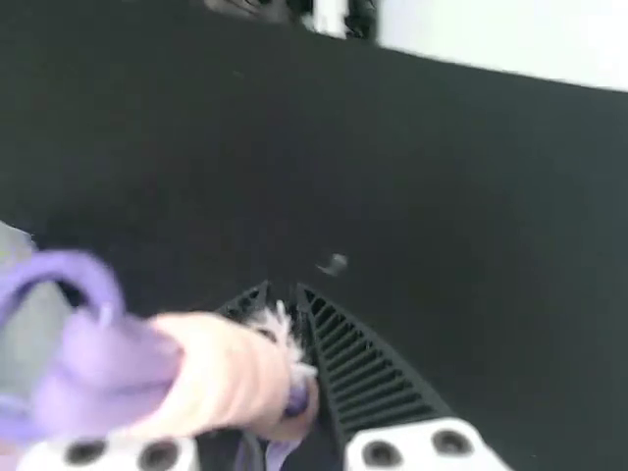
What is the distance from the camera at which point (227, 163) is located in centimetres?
28.9

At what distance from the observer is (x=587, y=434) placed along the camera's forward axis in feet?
1.01

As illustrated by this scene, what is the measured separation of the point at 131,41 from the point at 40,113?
0.243ft

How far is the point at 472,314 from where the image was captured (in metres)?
0.31

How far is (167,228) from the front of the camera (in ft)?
0.90

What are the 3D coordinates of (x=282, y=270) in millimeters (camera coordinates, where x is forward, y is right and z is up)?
(283, -17, -25)

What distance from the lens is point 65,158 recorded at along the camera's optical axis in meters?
0.27

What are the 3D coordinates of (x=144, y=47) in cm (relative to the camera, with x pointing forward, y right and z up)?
(29.5, -10.8, 12.1)

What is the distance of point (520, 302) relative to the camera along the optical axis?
31.4 cm

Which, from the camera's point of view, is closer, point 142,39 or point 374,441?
point 374,441

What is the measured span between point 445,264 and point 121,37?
0.870ft

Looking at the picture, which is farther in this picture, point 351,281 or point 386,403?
point 351,281

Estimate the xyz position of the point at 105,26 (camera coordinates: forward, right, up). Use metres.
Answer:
(0.292, -0.132, 0.134)

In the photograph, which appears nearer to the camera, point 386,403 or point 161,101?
point 386,403

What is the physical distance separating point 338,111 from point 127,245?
16.8cm

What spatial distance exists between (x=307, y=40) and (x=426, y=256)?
0.18m

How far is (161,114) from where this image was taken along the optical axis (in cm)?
28.7

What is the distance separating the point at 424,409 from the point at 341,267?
20.6cm

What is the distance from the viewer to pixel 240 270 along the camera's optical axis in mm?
277

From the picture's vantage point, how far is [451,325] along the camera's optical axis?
0.30 metres

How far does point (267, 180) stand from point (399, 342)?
0.14 metres
